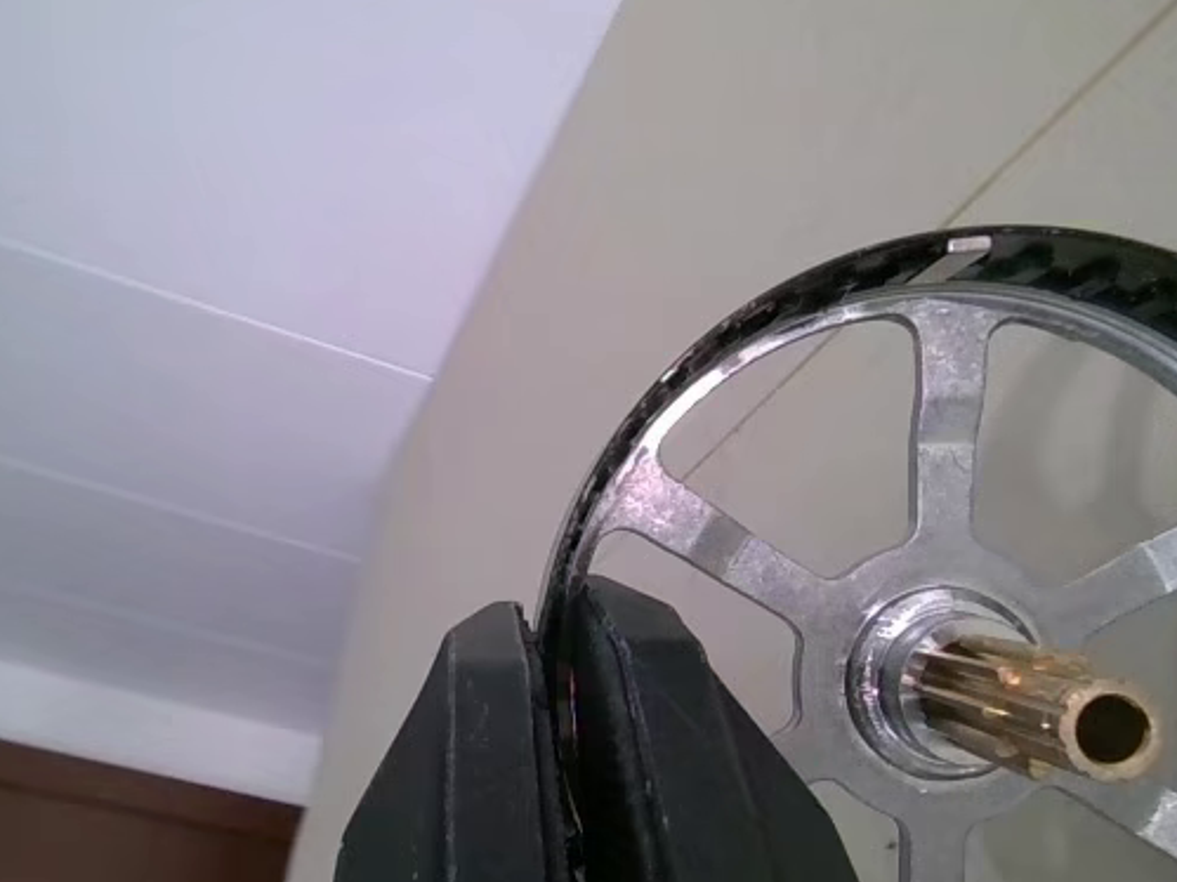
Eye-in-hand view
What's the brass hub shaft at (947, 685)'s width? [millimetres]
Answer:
Around 11 mm.
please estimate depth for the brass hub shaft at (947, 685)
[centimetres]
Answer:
Around 8.6 cm.
